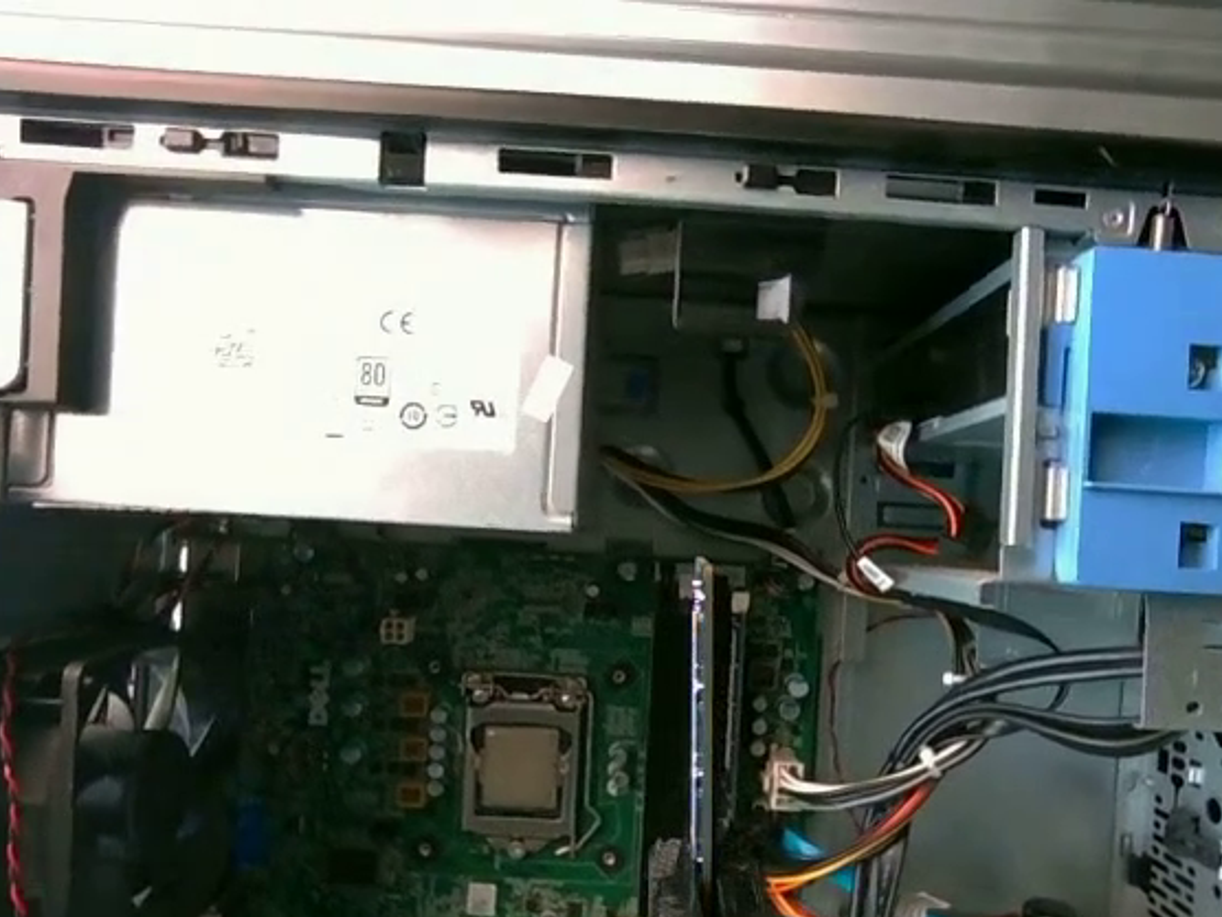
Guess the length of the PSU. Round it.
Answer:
Around 11 cm
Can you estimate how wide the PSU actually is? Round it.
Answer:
Around 8 cm
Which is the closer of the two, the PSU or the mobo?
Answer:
The PSU
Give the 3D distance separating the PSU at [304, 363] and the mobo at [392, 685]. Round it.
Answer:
Around 18 cm
